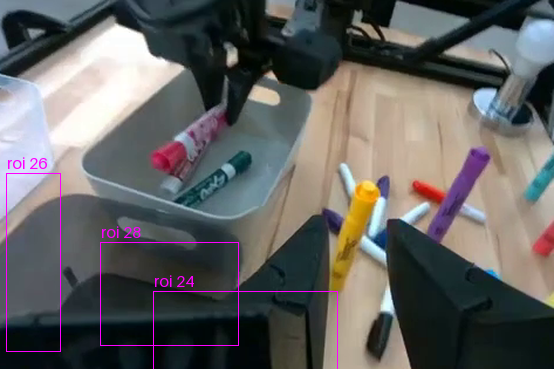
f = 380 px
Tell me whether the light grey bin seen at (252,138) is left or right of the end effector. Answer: Left.
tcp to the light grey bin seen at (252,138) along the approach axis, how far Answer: About 33.6 cm.
